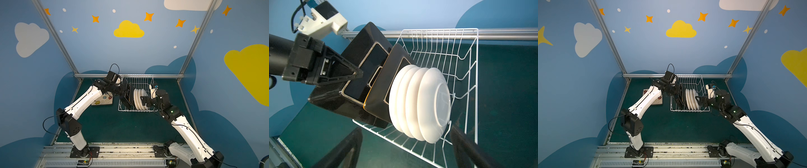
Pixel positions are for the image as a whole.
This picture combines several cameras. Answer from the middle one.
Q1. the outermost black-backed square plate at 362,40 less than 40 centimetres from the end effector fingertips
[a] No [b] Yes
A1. b

